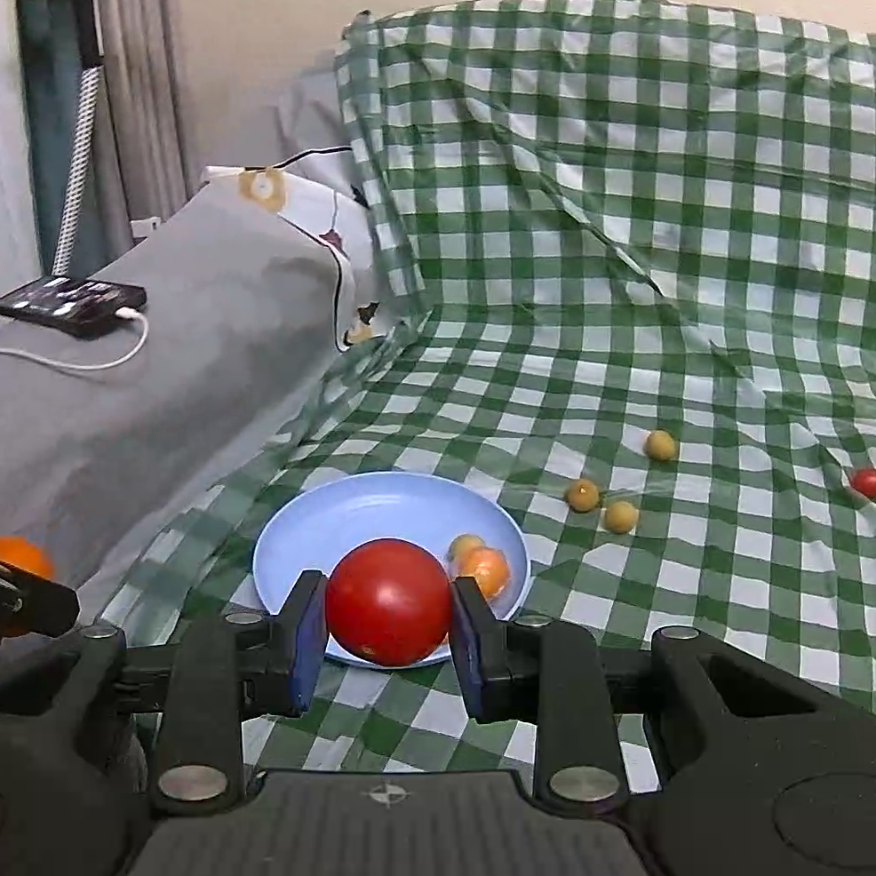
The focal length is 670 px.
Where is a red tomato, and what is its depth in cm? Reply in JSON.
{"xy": [388, 601], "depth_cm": 12.8}
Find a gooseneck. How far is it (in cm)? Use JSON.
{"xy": [82, 143], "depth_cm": 79.7}
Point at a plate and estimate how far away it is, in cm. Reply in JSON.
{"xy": [342, 528], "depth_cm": 51.9}
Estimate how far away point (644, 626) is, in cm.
42.9
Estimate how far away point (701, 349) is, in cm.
67.9
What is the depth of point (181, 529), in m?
0.482
